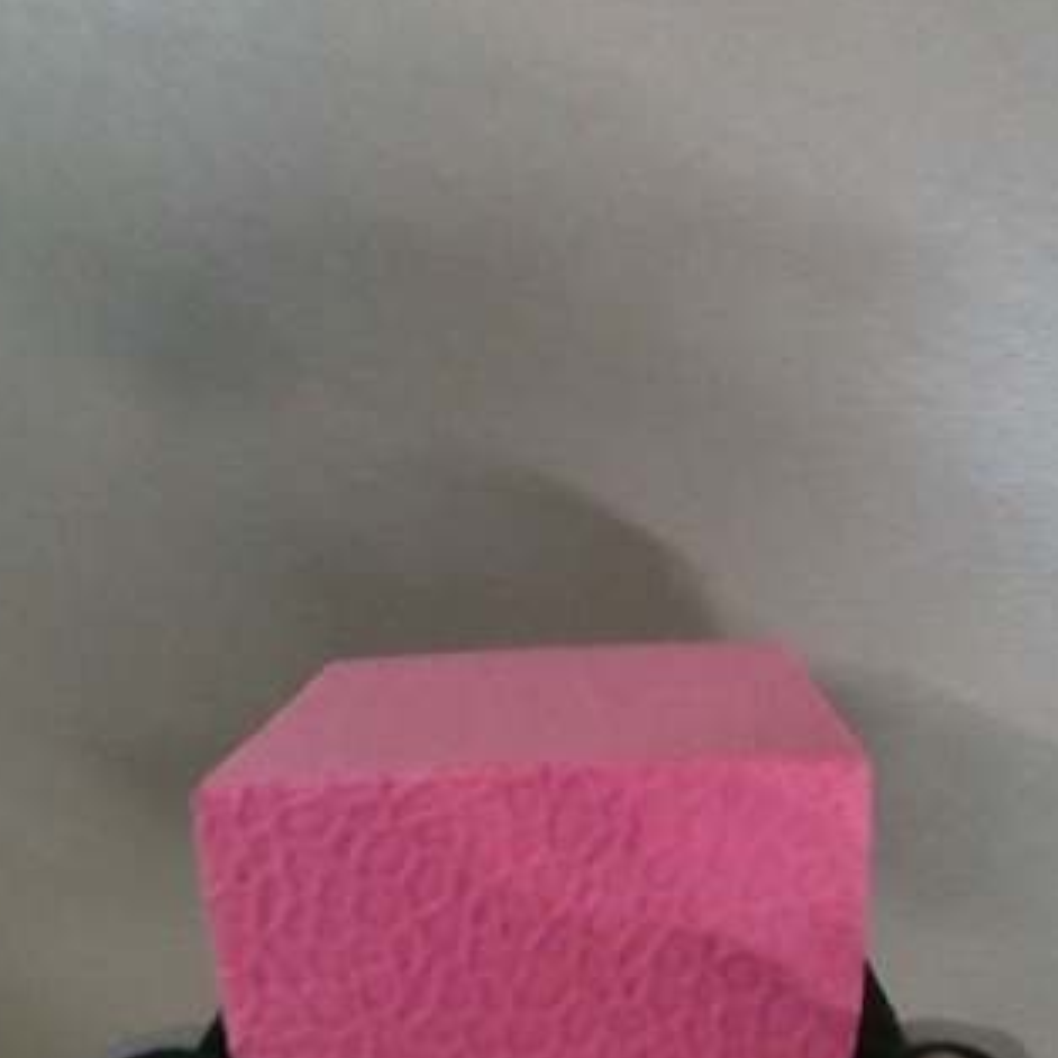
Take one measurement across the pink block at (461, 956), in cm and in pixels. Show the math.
Actual size ≈ 5.7 cm
Endpoints: (217, 956), (860, 956)
Size in pixels = 860 - 217 = 643 px
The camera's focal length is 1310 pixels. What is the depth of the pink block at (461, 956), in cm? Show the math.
Depth = focal length * actual size / size in pixels = 1310 * 5.7 / 643 = 11.6 cm
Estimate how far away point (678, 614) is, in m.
0.207
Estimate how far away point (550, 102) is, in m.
0.202
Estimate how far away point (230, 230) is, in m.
0.209
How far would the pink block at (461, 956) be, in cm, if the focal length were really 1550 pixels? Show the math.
Depth = focal length * actual size / size in pixels = 1550 * 5.7 / 643 = 13.7 cm
